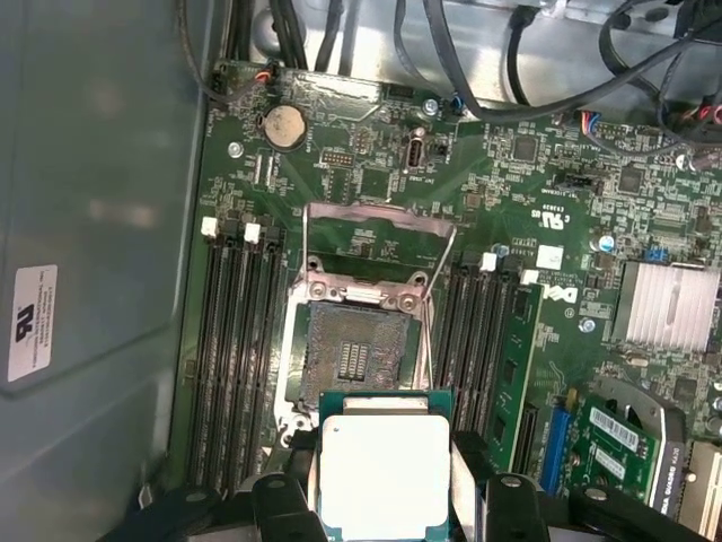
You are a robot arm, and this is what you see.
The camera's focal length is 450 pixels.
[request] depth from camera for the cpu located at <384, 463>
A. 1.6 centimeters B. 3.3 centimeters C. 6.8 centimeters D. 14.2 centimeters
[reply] D.
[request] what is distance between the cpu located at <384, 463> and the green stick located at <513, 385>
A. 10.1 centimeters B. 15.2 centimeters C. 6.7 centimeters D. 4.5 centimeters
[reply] A.
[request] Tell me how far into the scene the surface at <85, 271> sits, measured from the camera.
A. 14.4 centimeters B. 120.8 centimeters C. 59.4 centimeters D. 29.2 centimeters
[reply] A.
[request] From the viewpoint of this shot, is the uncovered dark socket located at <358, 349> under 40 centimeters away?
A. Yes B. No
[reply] A.
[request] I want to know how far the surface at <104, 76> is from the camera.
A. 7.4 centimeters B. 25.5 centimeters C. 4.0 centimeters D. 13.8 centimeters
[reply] D.
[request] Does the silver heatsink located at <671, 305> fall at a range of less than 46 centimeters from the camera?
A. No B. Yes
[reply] B.
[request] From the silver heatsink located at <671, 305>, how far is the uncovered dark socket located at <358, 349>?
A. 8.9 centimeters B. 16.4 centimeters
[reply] B.
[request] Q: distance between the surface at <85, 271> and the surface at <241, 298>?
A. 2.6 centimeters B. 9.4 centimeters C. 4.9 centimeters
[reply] B.
